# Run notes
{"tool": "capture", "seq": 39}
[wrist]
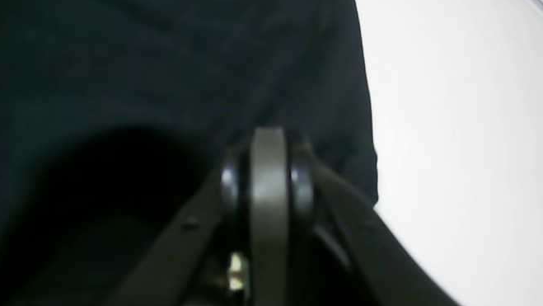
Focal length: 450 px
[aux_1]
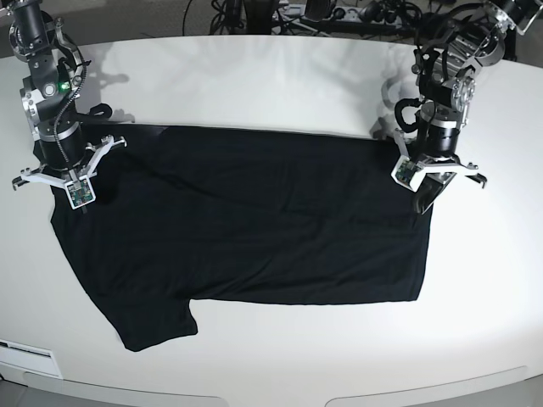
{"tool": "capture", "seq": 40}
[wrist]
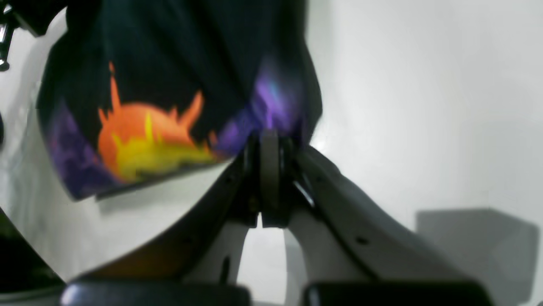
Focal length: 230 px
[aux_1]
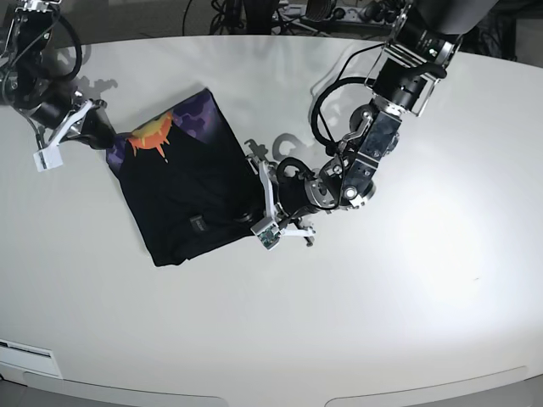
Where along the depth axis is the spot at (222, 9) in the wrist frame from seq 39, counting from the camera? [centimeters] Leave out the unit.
30
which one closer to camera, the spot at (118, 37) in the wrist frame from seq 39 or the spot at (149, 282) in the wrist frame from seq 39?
spot at (149, 282) in the wrist frame from seq 39
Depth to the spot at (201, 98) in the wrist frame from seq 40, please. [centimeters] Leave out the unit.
16
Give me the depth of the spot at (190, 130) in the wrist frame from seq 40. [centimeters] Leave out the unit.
16
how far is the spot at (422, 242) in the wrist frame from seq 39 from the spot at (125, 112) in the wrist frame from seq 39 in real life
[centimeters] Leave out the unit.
23
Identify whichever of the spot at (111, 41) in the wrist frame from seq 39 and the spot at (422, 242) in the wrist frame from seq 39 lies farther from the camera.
spot at (422, 242) in the wrist frame from seq 39
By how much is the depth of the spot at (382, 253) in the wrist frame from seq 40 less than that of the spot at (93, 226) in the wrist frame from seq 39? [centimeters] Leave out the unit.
16
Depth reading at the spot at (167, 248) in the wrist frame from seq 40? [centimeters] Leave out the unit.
5
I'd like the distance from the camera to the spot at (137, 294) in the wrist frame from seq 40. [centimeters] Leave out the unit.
4
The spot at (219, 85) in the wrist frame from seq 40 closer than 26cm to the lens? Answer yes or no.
yes
